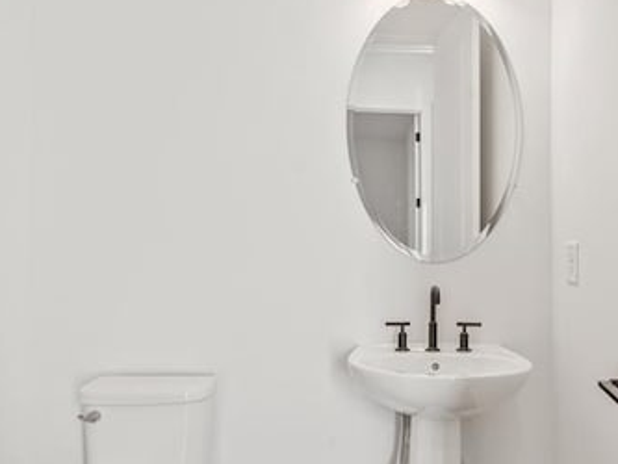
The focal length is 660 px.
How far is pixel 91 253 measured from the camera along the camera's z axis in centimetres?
208

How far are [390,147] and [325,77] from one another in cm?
29

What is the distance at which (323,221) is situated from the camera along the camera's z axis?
2050 millimetres

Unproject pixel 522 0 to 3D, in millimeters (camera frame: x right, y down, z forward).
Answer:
(676, -730, 2030)

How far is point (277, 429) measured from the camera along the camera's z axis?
2.04 metres

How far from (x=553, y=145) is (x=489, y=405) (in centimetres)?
86

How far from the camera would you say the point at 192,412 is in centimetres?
188

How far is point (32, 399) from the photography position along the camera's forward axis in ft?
6.82

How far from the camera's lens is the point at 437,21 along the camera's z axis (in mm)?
2046

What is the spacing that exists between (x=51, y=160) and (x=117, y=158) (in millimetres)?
195

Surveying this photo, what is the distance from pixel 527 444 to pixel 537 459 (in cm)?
6

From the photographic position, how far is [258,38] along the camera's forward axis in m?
2.07

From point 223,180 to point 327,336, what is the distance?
1.88 feet

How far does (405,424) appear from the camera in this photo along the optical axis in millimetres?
1984

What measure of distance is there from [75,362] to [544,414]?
146 cm

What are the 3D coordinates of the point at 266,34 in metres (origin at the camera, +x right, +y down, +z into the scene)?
(-0.12, -0.60, 2.07)

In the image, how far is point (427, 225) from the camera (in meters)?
2.04

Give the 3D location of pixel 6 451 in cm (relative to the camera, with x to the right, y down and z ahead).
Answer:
(-86, 64, 202)
